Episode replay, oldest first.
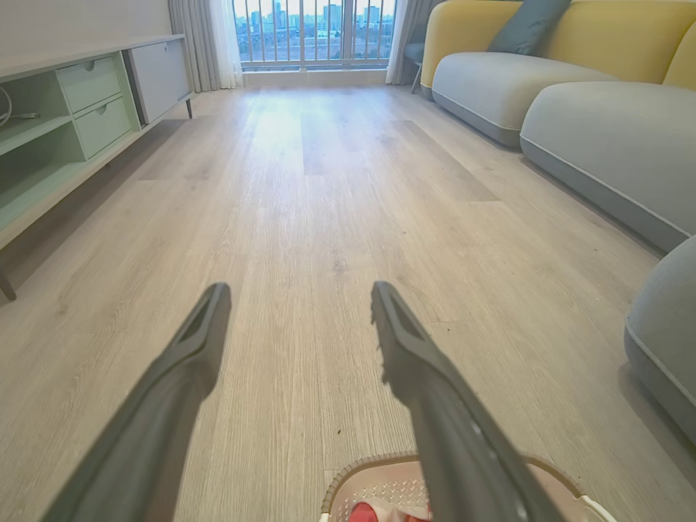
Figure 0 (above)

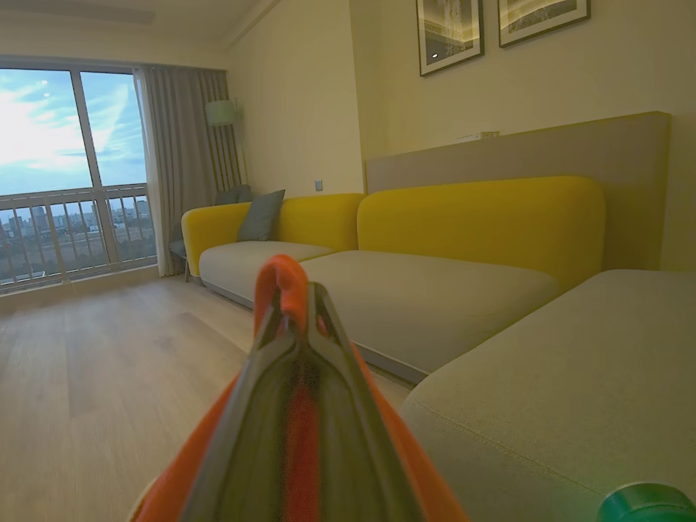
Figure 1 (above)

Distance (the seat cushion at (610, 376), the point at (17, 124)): 4.16 m
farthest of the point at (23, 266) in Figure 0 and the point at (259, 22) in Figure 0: the point at (259, 22) in Figure 0
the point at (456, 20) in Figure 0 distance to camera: 2.60 m
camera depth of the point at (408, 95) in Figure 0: 3.06 m
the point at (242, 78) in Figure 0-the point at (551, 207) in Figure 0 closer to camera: the point at (551, 207) in Figure 0
